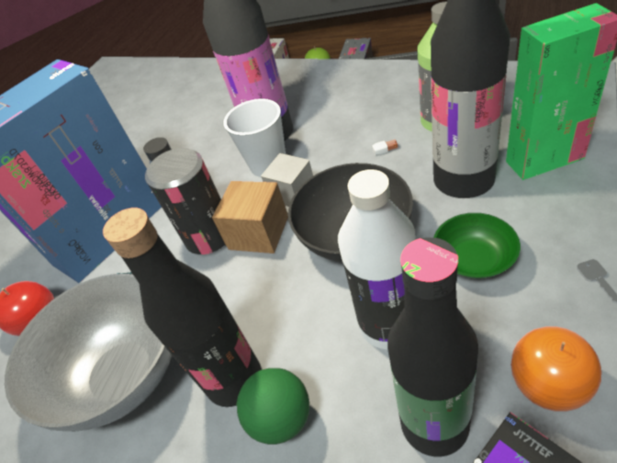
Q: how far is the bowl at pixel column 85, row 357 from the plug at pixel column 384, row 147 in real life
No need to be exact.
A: Roughly 445 millimeters.
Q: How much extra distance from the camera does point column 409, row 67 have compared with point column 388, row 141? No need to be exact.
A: Close to 134 millimeters.
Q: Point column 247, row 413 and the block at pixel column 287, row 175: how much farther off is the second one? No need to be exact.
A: Close to 207 millimeters.
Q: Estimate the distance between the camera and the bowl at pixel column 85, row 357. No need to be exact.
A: Roughly 546 millimeters.
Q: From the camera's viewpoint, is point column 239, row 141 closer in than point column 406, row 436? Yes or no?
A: no
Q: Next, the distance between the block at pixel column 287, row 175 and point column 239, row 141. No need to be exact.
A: roughly 83 millimeters
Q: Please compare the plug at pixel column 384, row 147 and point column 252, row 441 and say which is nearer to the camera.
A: Point column 252, row 441 is nearer the lens.
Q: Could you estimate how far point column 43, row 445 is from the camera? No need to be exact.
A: Roughly 495 millimeters.
